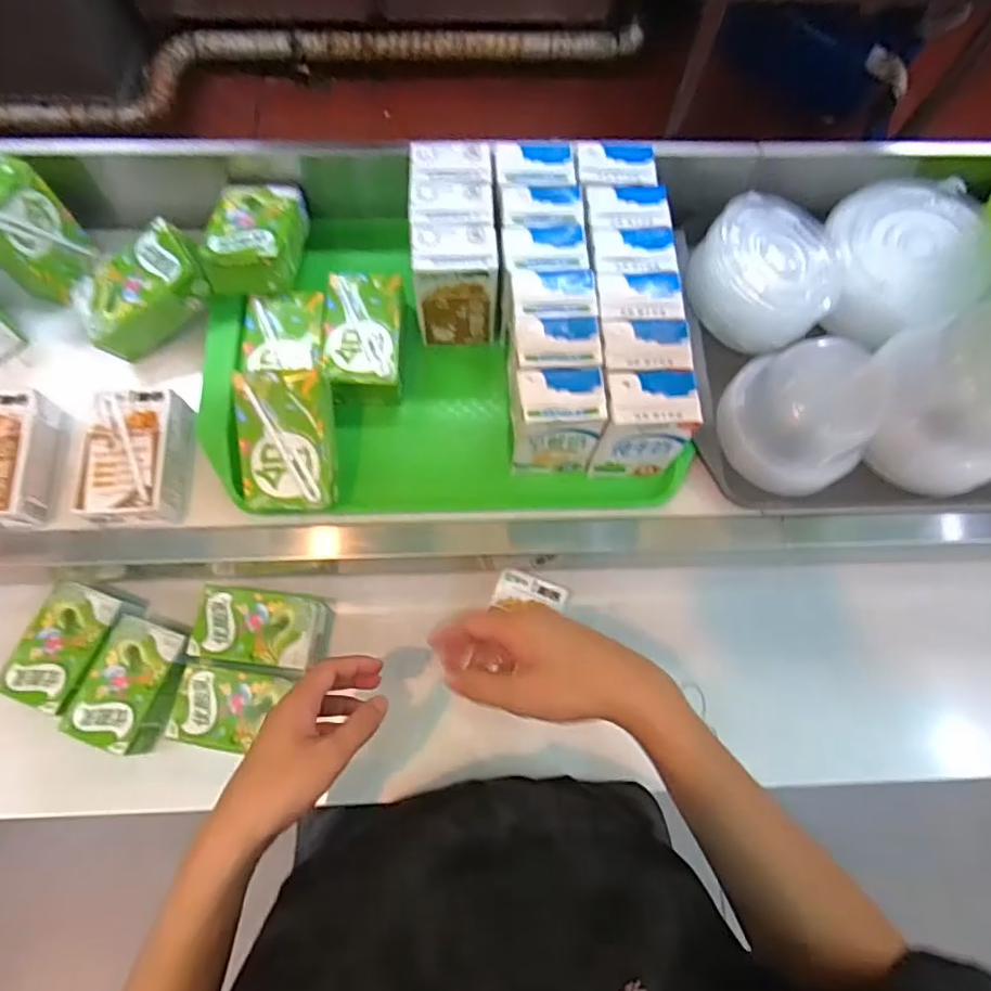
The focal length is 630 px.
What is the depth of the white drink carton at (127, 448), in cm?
51.3
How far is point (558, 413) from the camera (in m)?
0.47
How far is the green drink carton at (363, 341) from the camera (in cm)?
54.9
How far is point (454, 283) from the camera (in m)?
0.51
